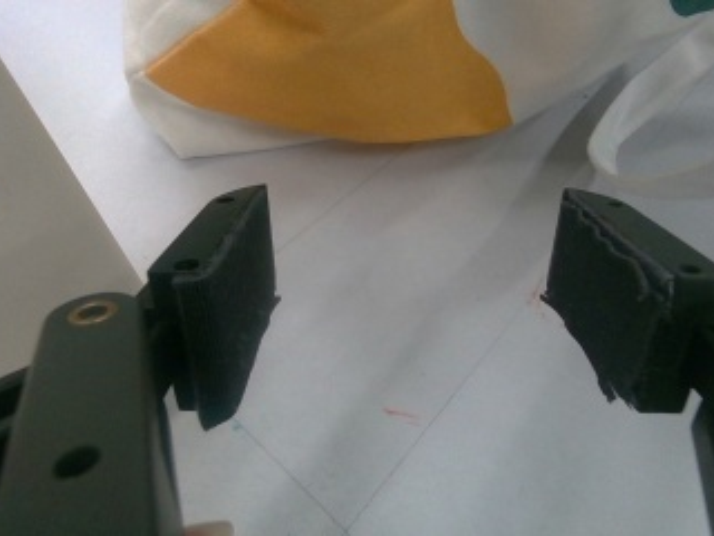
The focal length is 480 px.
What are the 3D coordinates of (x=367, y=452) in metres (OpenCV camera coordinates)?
(0.004, 0.063, 0.166)

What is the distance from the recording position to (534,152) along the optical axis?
248 millimetres

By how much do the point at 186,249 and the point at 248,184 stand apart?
14.5 centimetres

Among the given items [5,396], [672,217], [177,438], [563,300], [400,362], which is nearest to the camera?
[5,396]

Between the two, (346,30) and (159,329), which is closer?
(159,329)

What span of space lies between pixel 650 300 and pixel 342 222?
0.498 ft

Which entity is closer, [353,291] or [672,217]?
[353,291]

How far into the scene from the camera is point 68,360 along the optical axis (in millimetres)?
67

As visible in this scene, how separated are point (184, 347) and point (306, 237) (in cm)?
13.1

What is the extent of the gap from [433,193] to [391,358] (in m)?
0.087

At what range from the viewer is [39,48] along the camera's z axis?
0.869ft

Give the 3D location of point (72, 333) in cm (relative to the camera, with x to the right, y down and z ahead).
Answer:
(-4.1, 1.0, 7.2)

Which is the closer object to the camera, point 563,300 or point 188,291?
point 188,291

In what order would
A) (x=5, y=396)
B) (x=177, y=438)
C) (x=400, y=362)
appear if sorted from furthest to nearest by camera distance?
(x=400, y=362)
(x=177, y=438)
(x=5, y=396)

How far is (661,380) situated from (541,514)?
10.1 cm

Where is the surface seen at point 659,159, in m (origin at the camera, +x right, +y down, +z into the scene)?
(0.165, -0.059, 0.254)

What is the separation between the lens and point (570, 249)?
10.3 cm

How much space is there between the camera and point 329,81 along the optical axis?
198mm

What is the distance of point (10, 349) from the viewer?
4.98 inches

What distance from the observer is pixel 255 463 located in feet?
0.530

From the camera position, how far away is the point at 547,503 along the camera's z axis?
0.161 m

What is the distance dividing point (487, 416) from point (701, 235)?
0.476 ft

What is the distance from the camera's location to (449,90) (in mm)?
207
